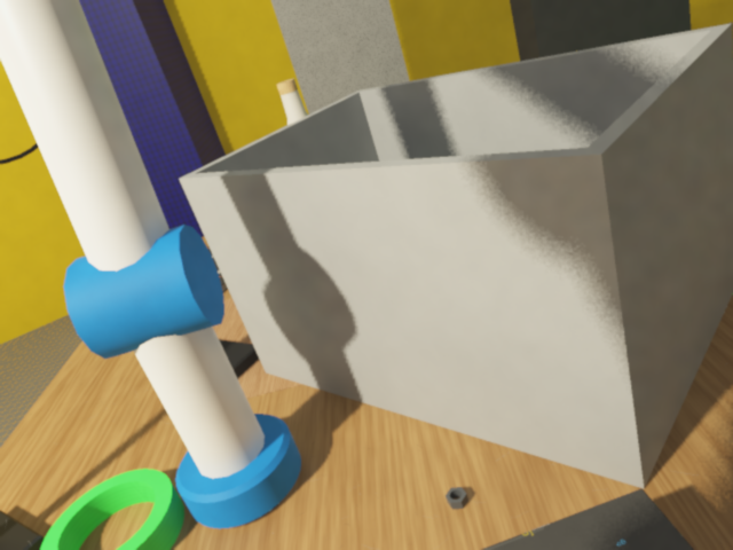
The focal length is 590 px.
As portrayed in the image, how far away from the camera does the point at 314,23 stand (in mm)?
1911

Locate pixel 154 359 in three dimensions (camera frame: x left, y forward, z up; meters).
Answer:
(0.143, 0.398, -0.057)

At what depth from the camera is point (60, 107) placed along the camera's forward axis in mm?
351

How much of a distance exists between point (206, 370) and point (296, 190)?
14.4cm

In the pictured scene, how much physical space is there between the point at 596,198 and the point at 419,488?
0.244m

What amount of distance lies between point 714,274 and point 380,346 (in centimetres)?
26.5

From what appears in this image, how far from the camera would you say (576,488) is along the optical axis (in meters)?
0.385

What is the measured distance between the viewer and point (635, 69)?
48.4 cm

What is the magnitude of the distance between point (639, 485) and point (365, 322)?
0.217 meters

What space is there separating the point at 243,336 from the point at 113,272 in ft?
1.145

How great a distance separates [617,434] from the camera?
0.360m

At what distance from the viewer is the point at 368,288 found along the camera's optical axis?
441mm

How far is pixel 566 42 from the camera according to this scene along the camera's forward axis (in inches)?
65.91

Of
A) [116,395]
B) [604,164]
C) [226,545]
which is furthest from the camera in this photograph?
[116,395]

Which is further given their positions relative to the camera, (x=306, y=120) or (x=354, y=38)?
(x=354, y=38)

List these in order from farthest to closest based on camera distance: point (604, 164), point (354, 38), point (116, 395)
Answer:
1. point (354, 38)
2. point (116, 395)
3. point (604, 164)

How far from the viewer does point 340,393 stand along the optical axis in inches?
21.55

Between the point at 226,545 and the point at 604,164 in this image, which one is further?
the point at 226,545

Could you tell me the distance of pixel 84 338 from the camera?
1.240 feet

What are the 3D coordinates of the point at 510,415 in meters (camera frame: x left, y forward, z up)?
(-0.100, 0.413, -0.098)

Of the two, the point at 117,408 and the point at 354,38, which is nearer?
the point at 117,408

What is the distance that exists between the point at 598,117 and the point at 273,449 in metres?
0.395

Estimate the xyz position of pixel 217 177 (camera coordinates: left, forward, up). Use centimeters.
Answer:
(12.5, 49.3, 8.2)
